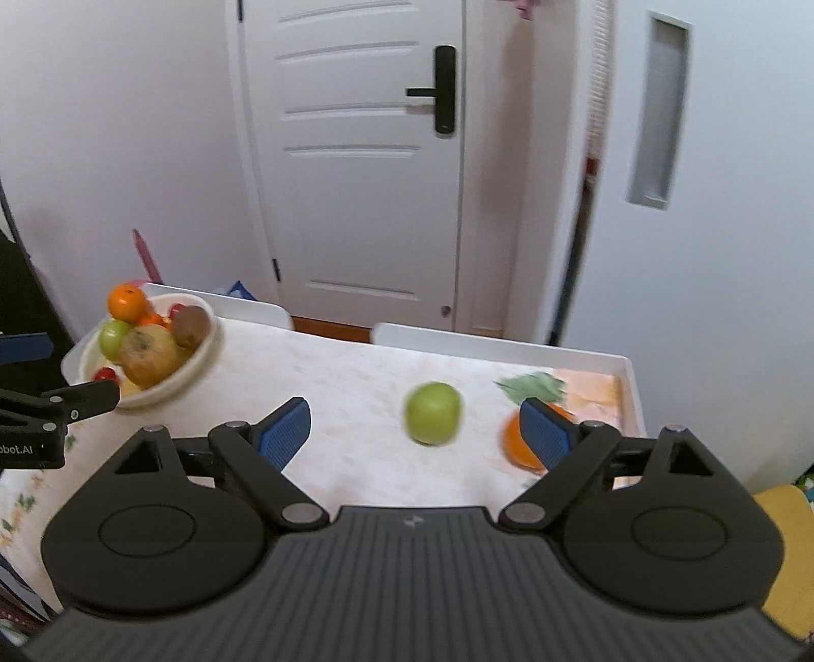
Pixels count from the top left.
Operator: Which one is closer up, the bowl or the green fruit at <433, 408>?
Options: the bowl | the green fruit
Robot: the green fruit
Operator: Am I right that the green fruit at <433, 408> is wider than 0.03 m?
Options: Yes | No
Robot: Yes
